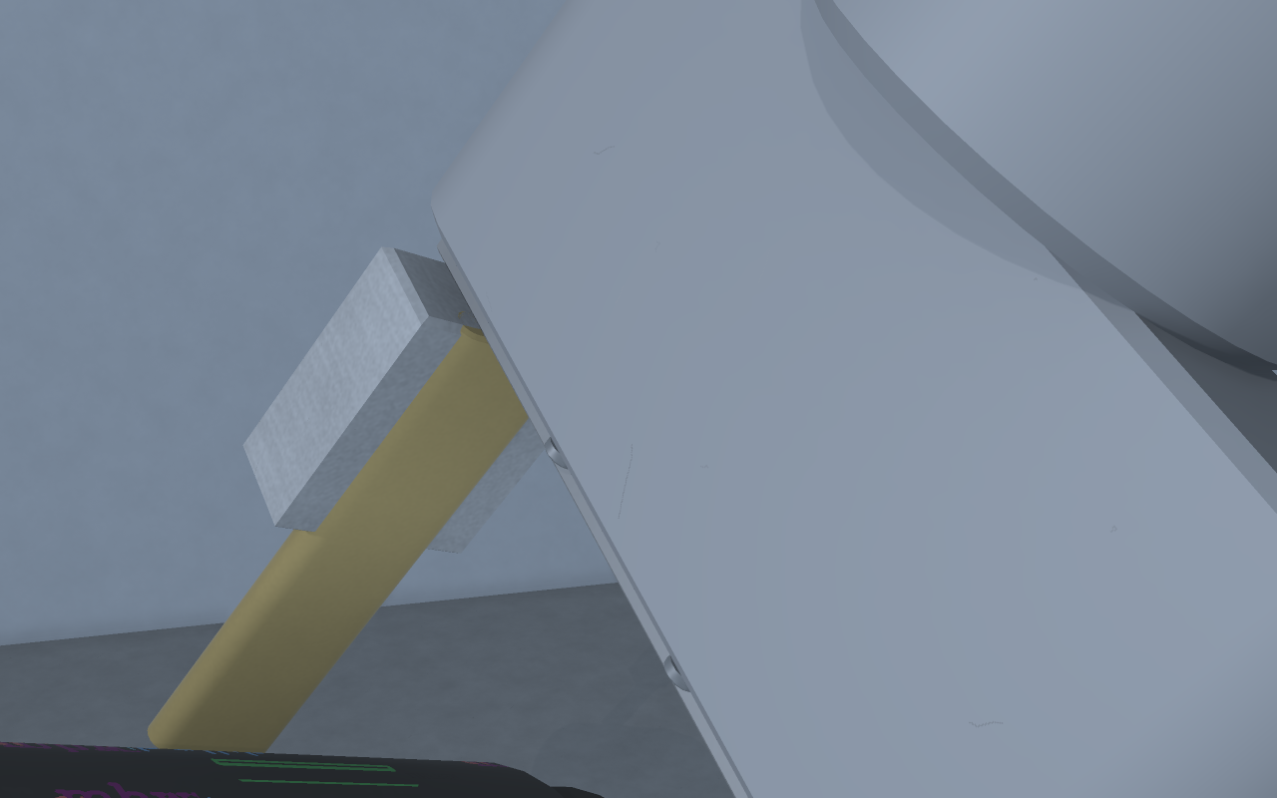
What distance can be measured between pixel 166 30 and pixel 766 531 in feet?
9.545

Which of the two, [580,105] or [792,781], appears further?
[580,105]

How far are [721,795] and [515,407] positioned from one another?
252.1 centimetres

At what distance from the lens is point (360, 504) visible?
0.810ft

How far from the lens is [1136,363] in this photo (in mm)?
155

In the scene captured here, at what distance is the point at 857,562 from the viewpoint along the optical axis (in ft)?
0.568

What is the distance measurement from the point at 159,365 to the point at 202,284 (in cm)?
16.4

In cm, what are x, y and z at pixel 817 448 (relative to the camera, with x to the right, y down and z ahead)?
(1.8, 0.5, 17.9)

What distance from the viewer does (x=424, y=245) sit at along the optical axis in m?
3.126

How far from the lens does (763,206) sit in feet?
0.626

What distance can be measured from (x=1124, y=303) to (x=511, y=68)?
2972mm

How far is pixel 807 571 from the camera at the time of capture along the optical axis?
0.582ft

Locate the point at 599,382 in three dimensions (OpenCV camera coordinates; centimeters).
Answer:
(-0.5, -0.2, 20.4)

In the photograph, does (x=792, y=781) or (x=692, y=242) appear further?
(x=692, y=242)

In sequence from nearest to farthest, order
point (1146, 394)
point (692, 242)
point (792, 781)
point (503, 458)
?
point (1146, 394) < point (792, 781) < point (692, 242) < point (503, 458)

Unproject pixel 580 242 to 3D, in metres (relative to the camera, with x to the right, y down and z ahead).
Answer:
(-0.007, -0.019, 0.211)

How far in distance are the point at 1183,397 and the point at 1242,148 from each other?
0.022 m

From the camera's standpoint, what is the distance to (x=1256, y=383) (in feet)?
0.549

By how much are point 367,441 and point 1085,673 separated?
4.58 inches

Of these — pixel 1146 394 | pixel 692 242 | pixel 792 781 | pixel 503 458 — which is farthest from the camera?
pixel 503 458

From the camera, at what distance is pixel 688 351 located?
195mm

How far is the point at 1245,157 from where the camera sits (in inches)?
5.81
